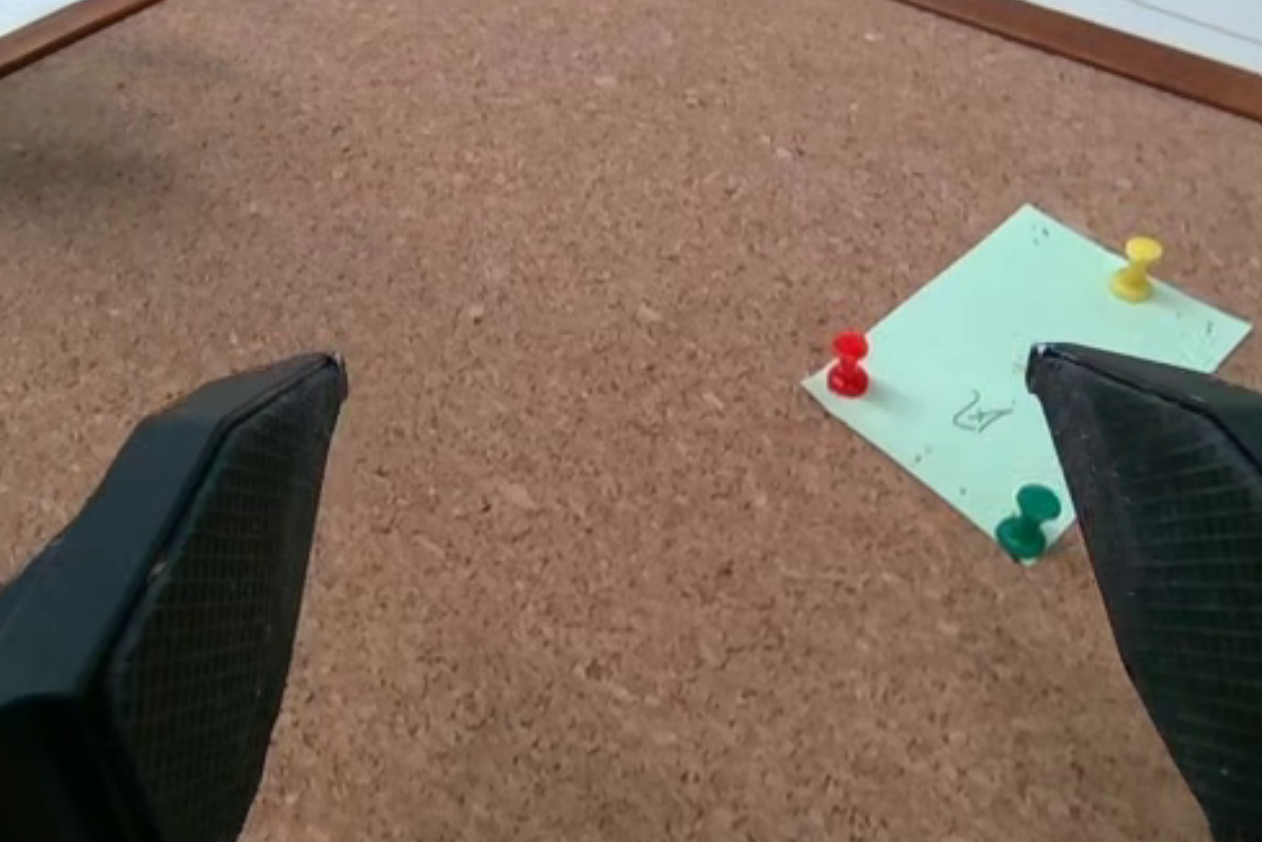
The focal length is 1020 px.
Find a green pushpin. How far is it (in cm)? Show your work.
Position in the image: (1021, 534)
Opposite edges: (1013, 554), (1046, 487)
Apparent size = √((1046 - 1013)² + (554 - 487)²) = 75 px
Physical size ≈ 1.2 cm
Depth = focal length × physical size / apparent size = 1020 × 1.2 / 75 = 16.3 cm
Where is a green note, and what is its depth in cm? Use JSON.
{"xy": [946, 408], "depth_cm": 18.6}
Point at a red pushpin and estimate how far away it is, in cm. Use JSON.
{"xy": [848, 379], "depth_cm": 18.9}
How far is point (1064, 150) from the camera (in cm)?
23.7
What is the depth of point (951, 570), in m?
0.164
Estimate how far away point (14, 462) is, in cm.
19.0
